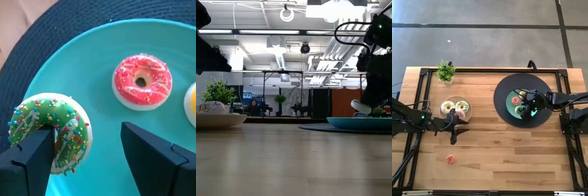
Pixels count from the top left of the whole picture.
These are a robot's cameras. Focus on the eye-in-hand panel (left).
What's the offset between my fingertips and the teal plate at (104, 49), per axis of my own frame? No need to be exact.
=> right 1 inch / up 2 inches / forward 3 inches
With 3 inches more along my pointing direction, would I still be short of the red donut at (142, 81)?
=> no
Is the pointing axis of your fingers within 1.5 inches of the red donut at (142, 81)?
=> no
How far is the green sprinkled donut at (71, 122) from where the picture was taken? No need to be exact.
=> 4 inches
